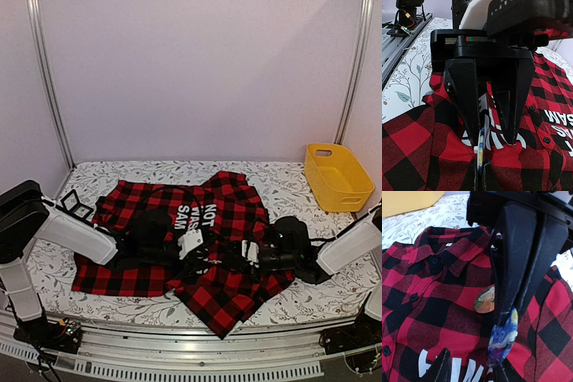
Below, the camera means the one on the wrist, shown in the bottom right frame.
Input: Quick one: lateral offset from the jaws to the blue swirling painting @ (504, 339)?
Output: 0.7 inches to the right.
